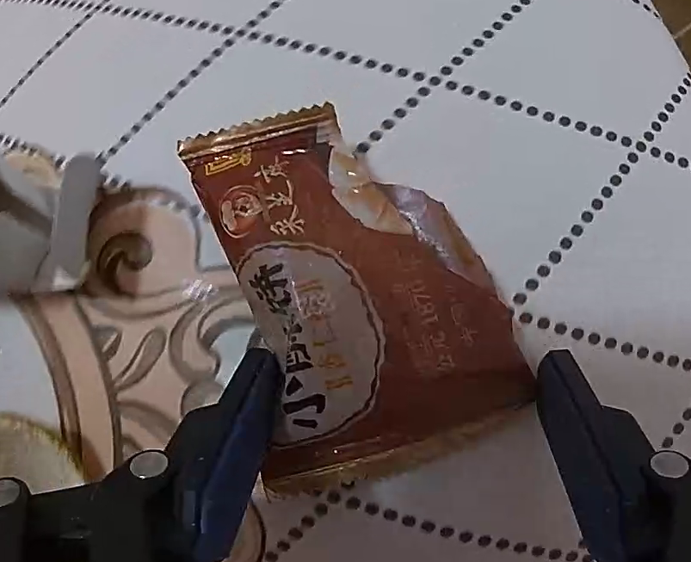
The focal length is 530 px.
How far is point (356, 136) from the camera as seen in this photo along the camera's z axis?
5.39 inches

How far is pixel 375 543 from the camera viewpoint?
0.388ft

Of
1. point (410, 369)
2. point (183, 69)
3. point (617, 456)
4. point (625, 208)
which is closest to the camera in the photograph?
point (617, 456)

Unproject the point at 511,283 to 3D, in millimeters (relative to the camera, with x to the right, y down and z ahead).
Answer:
(40, 1, 126)

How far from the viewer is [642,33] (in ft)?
0.443

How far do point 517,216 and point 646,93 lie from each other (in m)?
0.059

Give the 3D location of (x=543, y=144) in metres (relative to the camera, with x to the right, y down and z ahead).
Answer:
(0.052, -0.036, 0.131)

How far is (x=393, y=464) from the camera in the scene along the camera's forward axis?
11.2 cm

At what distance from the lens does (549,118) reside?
133mm

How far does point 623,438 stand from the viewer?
0.076 meters

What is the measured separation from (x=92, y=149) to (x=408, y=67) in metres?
0.097

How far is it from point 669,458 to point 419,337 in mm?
52

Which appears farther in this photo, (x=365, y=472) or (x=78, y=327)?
(x=78, y=327)

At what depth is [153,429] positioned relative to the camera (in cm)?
12.8

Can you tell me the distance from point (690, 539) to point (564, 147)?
0.350 feet

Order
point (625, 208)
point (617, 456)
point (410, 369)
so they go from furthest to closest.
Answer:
point (625, 208) > point (410, 369) > point (617, 456)

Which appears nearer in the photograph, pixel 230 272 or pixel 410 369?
pixel 410 369

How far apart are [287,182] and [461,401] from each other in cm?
5.8

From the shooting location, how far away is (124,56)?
150 mm

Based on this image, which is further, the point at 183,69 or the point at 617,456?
the point at 183,69

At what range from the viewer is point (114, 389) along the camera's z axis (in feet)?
0.429

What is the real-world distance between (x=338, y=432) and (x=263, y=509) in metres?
0.035

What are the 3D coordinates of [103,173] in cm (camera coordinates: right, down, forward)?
(-7.2, -3.0, 14.3)
